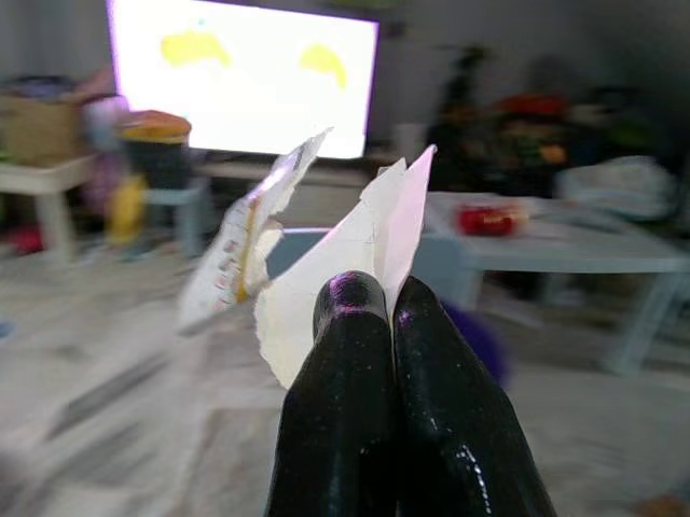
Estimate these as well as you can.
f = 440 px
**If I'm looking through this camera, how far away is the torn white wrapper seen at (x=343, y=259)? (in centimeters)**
13.9 centimeters

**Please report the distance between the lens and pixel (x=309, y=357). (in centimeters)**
6.8 centimeters

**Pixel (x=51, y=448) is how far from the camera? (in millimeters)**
1005 millimeters

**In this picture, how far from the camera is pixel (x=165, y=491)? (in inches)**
37.2 inches

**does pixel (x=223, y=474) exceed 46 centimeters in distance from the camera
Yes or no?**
yes

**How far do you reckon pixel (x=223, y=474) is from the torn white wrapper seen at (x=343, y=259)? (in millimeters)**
1029 millimeters

